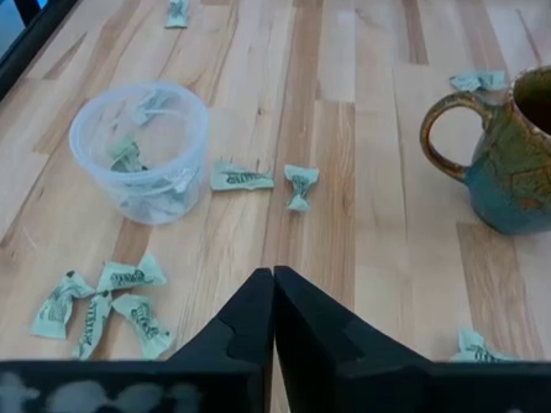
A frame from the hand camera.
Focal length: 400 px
<question>Please estimate how far the glazed mug at (549, 170) lies ahead of the gripper tips along its pointing axis.</question>
<answer>Still 160 millimetres.</answer>
<question>Could you work out how far sideways the hand needs to shift to line up with the glazed mug at (549, 170)?</question>
<answer>193 millimetres to the right, more or less.</answer>
